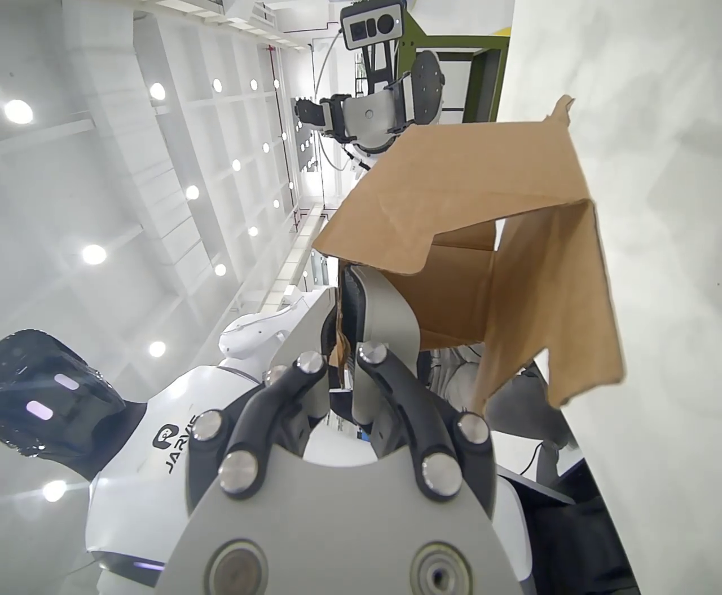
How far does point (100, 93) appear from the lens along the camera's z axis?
9.711ft

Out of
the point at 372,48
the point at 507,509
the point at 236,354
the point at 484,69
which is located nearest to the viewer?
the point at 372,48

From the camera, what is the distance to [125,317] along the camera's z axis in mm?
3682

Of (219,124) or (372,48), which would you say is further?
(219,124)

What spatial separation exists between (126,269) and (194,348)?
5.669 feet

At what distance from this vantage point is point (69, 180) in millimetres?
2973

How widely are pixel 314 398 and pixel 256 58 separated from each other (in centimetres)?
776.6

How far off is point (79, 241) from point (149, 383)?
2.217 meters

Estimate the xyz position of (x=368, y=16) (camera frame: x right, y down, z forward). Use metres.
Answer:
(0.020, -0.286, 0.256)

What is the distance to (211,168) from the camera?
4.714 meters

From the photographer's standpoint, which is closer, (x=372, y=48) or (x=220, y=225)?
(x=372, y=48)

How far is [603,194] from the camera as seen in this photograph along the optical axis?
259 mm

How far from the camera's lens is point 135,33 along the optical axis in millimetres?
3335

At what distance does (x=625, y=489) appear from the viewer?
22.4 cm

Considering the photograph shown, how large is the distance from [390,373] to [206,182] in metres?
5.466

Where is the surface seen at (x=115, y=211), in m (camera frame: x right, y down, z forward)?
(-3.174, -1.114, 3.517)

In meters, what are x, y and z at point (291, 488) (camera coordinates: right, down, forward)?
(-0.012, 0.042, 0.056)

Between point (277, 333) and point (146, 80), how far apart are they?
5.300m

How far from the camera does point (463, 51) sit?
0.893 meters

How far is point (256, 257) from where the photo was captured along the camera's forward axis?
19.955 ft

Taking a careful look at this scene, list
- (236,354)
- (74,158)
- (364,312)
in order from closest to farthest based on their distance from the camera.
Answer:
(364,312) < (236,354) < (74,158)

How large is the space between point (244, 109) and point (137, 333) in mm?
4757

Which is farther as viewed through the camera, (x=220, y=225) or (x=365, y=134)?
(x=220, y=225)
